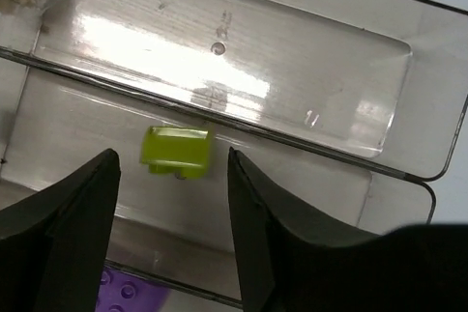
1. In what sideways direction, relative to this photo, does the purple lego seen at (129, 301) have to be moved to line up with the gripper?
right
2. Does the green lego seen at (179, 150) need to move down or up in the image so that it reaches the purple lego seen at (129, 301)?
down
